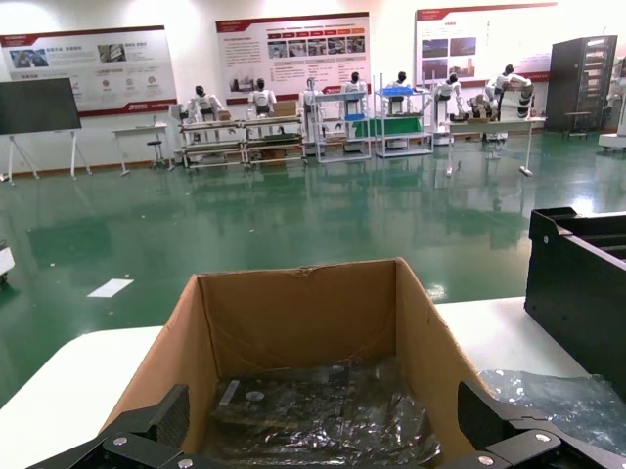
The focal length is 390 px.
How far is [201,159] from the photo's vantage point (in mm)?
6455

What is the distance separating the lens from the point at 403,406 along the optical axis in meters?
0.41

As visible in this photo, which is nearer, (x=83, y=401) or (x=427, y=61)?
(x=83, y=401)

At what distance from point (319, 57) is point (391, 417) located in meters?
6.91

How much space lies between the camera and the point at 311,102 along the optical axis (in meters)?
6.17

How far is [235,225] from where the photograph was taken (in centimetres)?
378.4

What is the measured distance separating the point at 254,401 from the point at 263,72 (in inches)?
267.18

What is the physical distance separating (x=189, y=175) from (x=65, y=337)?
4.11 metres

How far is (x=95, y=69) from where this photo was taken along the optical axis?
19.860 feet

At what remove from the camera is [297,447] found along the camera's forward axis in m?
0.38

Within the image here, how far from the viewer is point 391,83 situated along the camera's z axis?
21.763 ft

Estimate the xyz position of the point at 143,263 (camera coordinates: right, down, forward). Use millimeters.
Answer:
(-1351, 249, 3093)

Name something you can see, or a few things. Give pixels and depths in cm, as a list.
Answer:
- bagged card (314,416): 40.9 cm
- box (293,322): 47.1 cm

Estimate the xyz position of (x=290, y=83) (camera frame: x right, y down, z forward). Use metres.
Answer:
(-0.349, -2.563, 6.580)

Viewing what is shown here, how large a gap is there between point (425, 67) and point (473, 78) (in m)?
0.85

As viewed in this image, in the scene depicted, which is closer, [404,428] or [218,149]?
[404,428]

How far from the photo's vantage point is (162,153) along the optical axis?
20.933 feet
